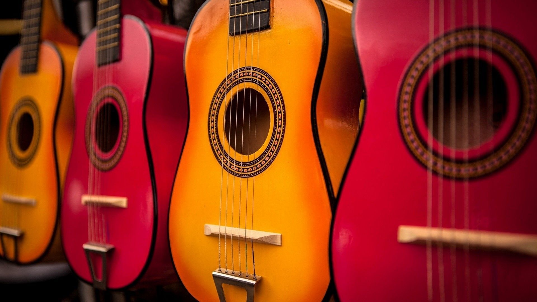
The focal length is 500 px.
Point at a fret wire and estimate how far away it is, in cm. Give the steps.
Location: (248, 13)
Opposite edges: (229, 16), (268, 9)
Size in the image = sqrt((268 - 229)**2 + (16 - 9)**2) = 40 px
True size ~ 3.4 cm
Distance from the camera = focal length * true size / size in the image = 500 * 3.4 / 40 = 42.5 cm
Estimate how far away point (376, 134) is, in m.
0.344
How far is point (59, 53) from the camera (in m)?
0.624
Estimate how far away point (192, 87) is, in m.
0.465
